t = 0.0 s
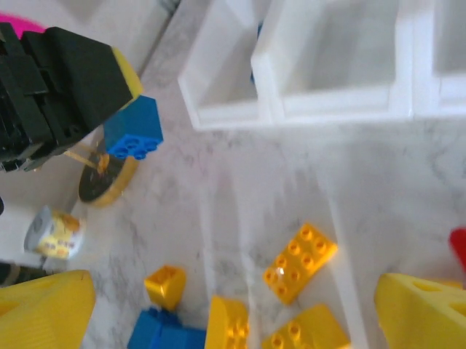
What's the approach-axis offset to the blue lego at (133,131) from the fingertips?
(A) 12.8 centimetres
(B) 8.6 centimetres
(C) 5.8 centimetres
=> A
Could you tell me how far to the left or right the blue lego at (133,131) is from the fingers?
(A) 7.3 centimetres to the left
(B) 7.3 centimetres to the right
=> A
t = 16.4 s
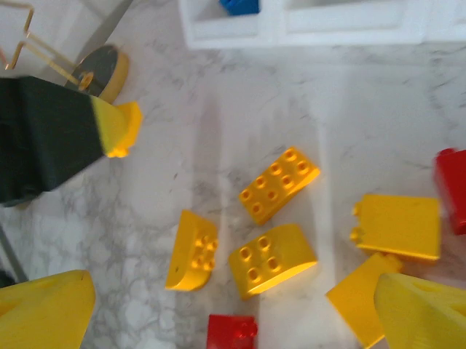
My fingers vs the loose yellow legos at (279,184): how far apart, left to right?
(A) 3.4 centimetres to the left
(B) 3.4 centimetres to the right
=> B
